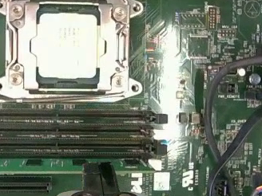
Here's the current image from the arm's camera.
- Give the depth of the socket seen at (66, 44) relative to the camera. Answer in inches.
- 8.1 inches
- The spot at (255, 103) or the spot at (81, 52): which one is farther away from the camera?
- The spot at (255, 103)
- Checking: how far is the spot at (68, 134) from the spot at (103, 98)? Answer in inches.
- 1.4 inches
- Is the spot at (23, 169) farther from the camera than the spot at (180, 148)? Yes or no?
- No
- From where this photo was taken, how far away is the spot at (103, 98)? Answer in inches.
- 8.6 inches
